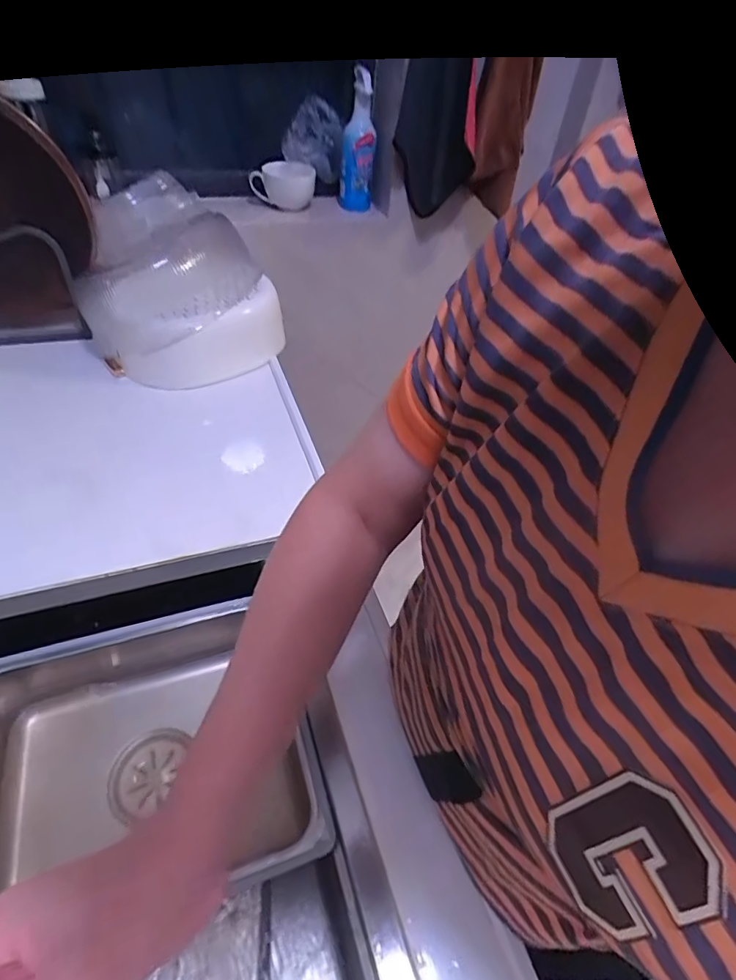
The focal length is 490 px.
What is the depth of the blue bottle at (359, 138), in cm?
90.8
